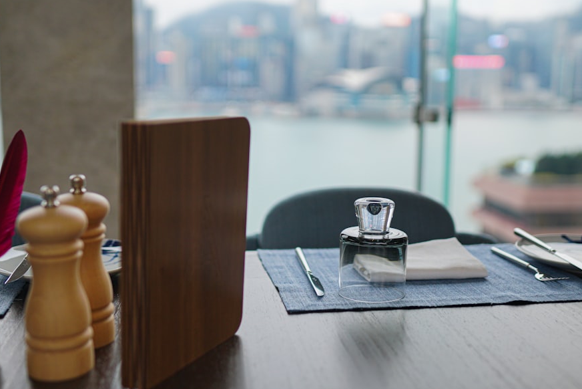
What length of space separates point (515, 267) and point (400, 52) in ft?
8.33

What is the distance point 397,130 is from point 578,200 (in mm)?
1254

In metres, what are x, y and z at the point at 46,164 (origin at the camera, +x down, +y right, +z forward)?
(-0.12, -1.01, 2.75)

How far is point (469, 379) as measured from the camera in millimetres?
748

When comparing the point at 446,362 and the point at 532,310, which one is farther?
the point at 532,310

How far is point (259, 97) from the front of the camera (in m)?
3.61

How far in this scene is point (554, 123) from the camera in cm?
381

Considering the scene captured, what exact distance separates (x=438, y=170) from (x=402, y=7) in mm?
964

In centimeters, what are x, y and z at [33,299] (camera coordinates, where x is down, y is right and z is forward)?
(11, -28, 72)

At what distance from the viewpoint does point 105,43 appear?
270cm

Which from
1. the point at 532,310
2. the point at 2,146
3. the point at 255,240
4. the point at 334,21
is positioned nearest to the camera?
the point at 532,310

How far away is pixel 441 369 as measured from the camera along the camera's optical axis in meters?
0.78

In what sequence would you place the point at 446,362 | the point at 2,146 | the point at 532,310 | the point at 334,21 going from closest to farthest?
1. the point at 446,362
2. the point at 532,310
3. the point at 2,146
4. the point at 334,21

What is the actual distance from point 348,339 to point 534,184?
3439 millimetres

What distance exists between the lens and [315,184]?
372cm

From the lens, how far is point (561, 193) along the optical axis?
395cm

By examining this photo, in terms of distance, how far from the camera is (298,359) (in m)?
0.80

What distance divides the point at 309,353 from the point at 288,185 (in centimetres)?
284

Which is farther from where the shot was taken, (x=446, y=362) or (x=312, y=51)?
(x=312, y=51)

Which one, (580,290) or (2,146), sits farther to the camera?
(2,146)

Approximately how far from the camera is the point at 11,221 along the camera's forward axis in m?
0.81

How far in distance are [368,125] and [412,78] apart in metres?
0.35

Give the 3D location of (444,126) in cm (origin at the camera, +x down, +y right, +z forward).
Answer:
(-31, 70, 299)
